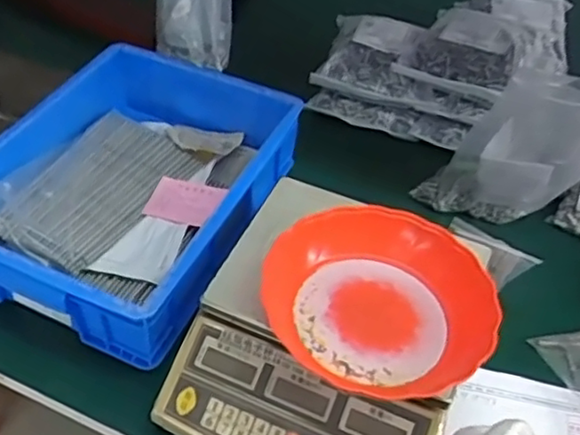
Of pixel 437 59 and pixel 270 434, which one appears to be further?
pixel 437 59

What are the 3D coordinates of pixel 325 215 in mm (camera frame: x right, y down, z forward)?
(35, -2, 645)

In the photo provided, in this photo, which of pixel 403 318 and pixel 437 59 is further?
pixel 437 59

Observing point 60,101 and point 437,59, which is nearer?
point 60,101

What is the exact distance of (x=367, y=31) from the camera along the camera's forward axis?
0.987 metres

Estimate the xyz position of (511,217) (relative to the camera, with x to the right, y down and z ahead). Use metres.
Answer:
(0.286, -0.001, 0.866)

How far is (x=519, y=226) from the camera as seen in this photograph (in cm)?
86.6

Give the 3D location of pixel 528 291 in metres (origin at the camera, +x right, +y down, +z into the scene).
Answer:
(0.289, 0.090, 0.812)

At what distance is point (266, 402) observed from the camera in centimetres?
60.6

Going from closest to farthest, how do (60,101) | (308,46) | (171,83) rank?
(60,101) → (171,83) → (308,46)

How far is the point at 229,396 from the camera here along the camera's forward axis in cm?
61.2

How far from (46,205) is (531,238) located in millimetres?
605

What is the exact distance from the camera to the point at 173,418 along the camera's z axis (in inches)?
24.08

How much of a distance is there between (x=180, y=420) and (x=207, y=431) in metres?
0.028

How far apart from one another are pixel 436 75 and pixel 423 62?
0.030 m

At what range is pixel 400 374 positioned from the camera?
58.1 centimetres

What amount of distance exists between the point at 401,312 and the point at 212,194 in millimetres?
293

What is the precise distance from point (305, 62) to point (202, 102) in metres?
0.611

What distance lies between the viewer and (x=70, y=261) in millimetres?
720

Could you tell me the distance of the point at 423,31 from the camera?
0.962 m

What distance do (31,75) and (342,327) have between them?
716mm

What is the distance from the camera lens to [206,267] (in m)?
0.753

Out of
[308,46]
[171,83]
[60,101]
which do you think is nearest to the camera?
[60,101]
